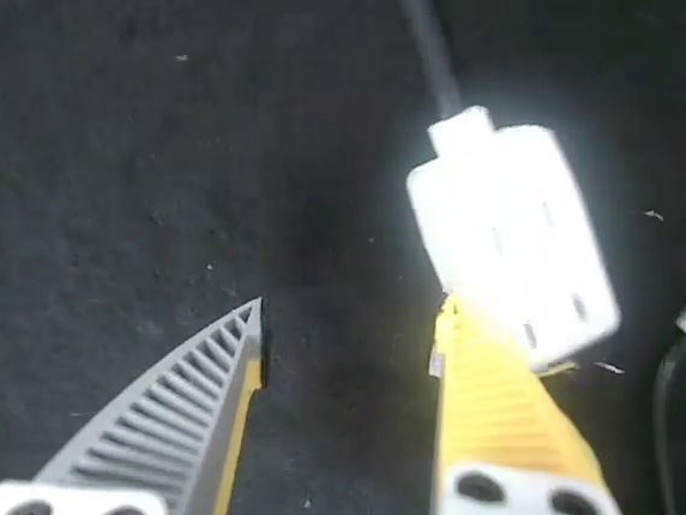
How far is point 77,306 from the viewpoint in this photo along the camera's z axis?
143mm

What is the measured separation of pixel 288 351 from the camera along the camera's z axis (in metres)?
0.145

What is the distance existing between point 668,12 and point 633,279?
61 millimetres

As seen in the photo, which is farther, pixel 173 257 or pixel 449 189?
pixel 173 257

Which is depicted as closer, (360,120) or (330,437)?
(360,120)

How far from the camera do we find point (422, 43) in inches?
4.82

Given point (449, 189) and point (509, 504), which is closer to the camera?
point (509, 504)

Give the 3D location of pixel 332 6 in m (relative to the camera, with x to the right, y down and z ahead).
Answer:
(-0.002, -0.056, 0.121)

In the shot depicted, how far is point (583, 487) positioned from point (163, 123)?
0.111 meters

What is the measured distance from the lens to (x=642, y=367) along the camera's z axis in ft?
0.472

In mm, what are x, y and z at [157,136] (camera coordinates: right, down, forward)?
(-45, -29, 130)

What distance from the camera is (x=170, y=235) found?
0.136 m

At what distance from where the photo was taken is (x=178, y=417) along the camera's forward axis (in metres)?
0.090

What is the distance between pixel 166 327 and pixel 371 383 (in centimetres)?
5.6

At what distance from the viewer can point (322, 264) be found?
0.138 m

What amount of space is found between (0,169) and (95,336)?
0.159 feet

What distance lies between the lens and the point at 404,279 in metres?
0.138
